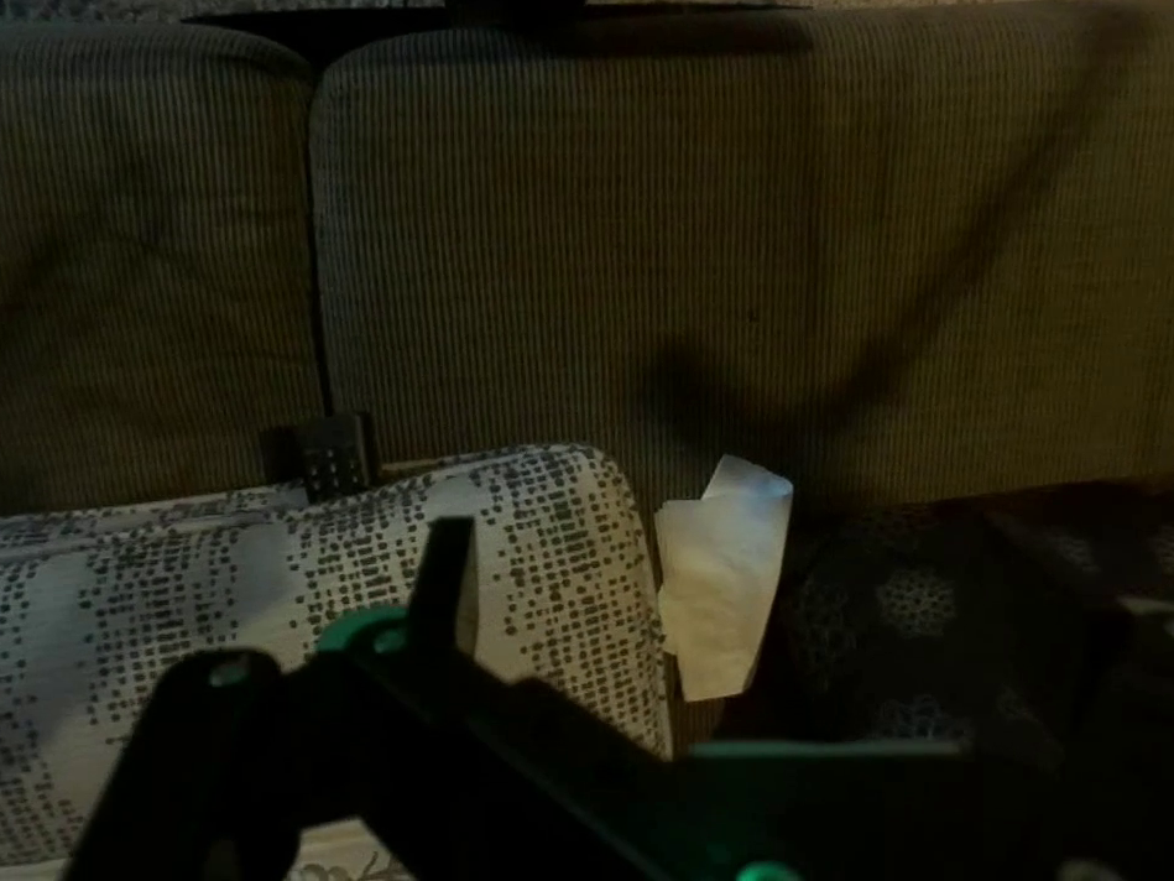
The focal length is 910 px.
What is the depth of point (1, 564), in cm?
54.8
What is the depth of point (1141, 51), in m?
0.636
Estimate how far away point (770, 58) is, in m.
0.597
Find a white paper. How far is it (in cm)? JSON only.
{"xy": [721, 532], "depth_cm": 68.4}
